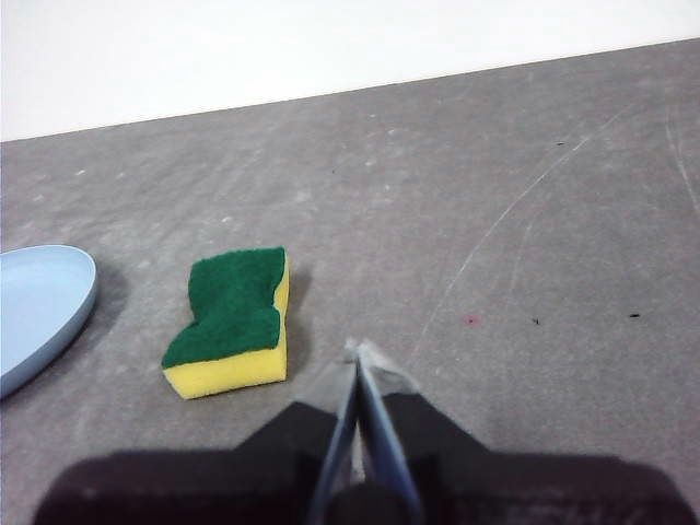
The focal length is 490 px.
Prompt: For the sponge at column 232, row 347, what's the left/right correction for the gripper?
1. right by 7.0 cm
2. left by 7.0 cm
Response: 2.

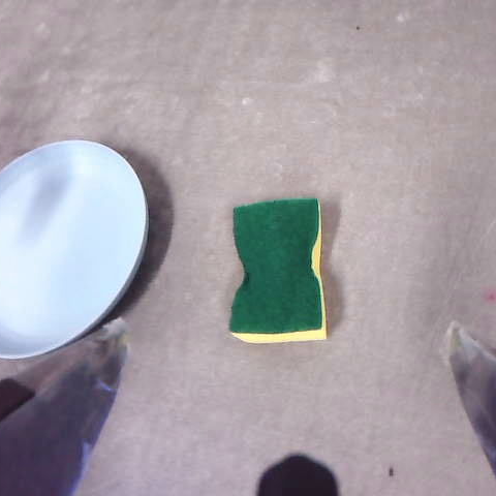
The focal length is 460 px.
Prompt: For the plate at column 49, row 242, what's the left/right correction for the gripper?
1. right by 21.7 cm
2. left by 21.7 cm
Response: 2.

